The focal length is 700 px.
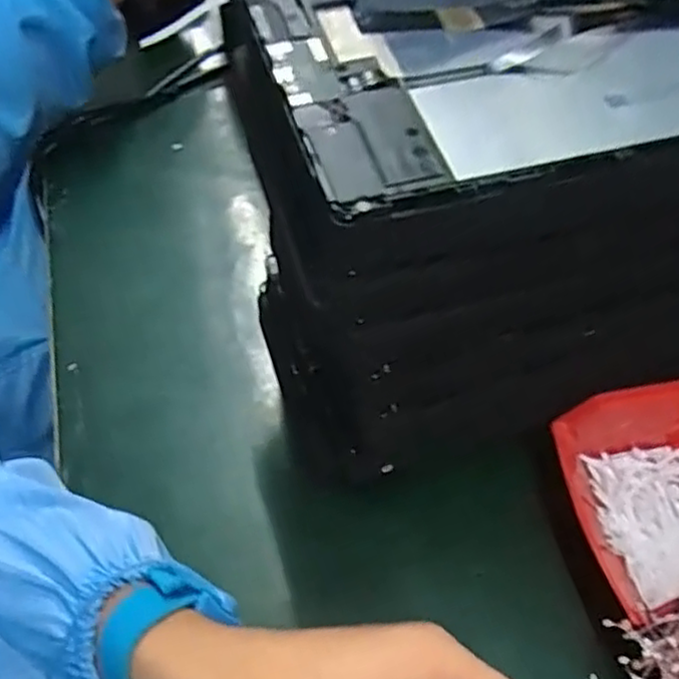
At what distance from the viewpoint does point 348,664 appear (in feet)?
0.691

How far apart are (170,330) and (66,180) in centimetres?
18.7

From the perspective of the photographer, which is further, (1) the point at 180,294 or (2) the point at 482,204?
(1) the point at 180,294

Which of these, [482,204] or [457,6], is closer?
[482,204]

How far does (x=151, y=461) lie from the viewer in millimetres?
413

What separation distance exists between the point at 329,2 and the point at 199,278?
0.244 metres

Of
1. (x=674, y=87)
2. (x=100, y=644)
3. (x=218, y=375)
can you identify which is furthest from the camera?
(x=218, y=375)

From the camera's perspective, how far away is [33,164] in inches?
23.04

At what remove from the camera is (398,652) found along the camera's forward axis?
21.2 centimetres

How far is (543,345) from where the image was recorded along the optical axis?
331 mm

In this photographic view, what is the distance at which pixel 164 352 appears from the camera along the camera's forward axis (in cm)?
47.1

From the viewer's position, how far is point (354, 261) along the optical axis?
26.1 cm

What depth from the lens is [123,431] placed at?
428 mm

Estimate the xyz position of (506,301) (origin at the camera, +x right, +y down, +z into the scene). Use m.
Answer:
(0.067, -0.013, 0.298)

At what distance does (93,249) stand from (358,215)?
35.1cm

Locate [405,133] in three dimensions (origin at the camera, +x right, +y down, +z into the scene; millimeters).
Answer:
(22, -68, 262)

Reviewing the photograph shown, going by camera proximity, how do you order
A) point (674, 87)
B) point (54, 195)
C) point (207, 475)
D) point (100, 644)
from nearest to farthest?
point (100, 644) < point (674, 87) < point (207, 475) < point (54, 195)

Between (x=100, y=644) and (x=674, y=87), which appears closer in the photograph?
(x=100, y=644)

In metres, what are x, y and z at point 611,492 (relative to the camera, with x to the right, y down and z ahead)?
(0.152, 0.089, 0.396)

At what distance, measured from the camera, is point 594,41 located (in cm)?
29.8

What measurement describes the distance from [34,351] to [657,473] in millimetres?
580

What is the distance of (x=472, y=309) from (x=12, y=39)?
0.424m

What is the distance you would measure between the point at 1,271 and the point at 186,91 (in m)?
0.236
